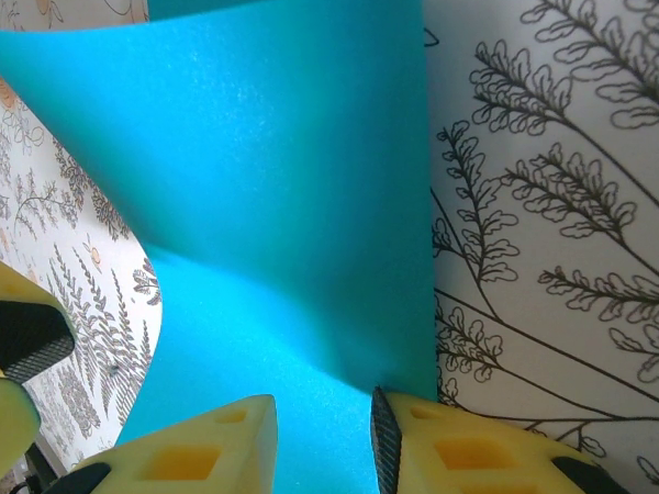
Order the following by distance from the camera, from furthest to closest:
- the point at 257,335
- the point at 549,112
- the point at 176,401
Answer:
the point at 176,401 > the point at 257,335 > the point at 549,112

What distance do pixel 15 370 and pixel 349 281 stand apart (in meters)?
0.09

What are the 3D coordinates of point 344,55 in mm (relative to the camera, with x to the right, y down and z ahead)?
(2, -32, 71)

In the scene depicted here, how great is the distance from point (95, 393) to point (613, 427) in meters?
0.26

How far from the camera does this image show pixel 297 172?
0.279ft

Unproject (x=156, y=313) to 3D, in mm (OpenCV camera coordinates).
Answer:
(-65, 25, 161)

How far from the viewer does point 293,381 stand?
0.364 feet

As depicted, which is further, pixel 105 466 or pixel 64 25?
pixel 64 25

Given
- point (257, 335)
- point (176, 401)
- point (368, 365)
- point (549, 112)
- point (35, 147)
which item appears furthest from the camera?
point (35, 147)

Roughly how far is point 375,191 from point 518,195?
0.02 metres

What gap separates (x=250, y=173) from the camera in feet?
0.30

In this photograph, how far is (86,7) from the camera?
0.454ft

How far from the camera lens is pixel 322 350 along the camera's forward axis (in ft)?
0.33

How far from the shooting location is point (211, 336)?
13.0 centimetres

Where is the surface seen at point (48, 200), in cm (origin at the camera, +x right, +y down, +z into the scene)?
(-14.2, -2.4, 21.3)

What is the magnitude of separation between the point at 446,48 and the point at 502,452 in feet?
0.21

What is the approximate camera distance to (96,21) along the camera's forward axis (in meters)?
0.14

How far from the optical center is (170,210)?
0.12m

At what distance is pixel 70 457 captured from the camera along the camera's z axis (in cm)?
34.4

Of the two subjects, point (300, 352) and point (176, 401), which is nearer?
point (300, 352)

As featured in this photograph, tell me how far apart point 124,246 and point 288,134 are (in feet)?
0.36

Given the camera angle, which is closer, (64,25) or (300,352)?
(300,352)

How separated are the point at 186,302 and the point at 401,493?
8.7cm
